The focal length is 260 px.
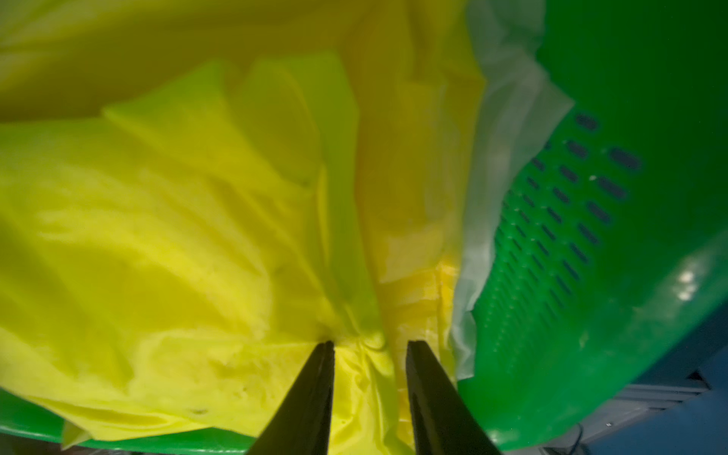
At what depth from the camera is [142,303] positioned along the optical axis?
8.4cm

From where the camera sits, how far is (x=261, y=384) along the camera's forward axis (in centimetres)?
11.3

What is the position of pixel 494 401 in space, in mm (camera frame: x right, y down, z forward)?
(90, 114, 173)

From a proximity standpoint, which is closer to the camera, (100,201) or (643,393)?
(100,201)

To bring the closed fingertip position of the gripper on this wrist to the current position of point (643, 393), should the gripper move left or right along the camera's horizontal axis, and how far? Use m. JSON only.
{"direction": "right", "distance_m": 0.354}

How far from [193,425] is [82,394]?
0.056m

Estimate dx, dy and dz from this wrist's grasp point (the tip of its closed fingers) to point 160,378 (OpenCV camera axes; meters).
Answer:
(-0.084, 0.007, 0.006)

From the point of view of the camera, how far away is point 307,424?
0.201 feet

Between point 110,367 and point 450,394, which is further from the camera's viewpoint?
point 110,367

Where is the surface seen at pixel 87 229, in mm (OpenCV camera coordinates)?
(-75, 2, 69)

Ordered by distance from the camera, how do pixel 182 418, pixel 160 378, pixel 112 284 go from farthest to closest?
pixel 182 418, pixel 160 378, pixel 112 284

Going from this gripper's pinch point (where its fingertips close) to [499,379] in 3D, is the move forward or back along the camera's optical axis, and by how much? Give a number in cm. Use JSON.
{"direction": "forward", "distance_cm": 6.7}

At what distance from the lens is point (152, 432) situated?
0.436ft

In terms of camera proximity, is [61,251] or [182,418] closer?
[61,251]

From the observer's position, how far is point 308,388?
70 millimetres

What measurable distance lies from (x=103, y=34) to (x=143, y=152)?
26 mm

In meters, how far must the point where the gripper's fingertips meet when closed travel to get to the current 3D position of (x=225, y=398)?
0.075

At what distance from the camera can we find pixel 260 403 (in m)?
0.119

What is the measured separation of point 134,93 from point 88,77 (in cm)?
1.2

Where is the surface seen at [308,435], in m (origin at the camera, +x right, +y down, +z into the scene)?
(-0.013, 0.048, 0.062)

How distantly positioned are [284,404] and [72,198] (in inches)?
2.83

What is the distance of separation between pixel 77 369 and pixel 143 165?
0.279 ft

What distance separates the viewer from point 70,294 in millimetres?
80

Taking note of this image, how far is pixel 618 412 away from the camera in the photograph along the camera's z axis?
0.371m

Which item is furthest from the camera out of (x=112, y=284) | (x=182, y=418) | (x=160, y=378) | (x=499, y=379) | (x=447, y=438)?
(x=499, y=379)

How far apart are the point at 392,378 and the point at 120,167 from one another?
111mm

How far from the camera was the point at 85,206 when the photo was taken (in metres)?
0.065
